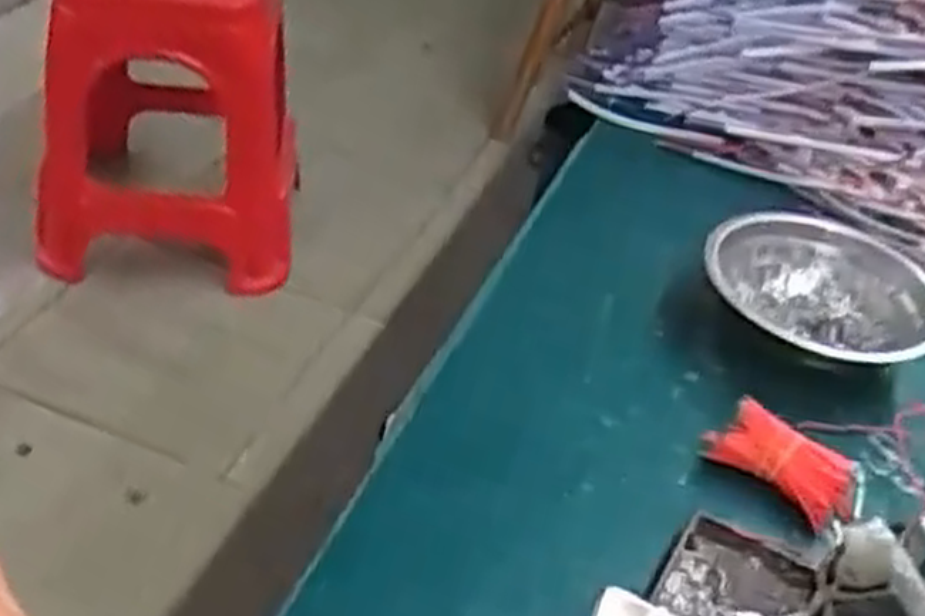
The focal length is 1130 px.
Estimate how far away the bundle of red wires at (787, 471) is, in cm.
53.3
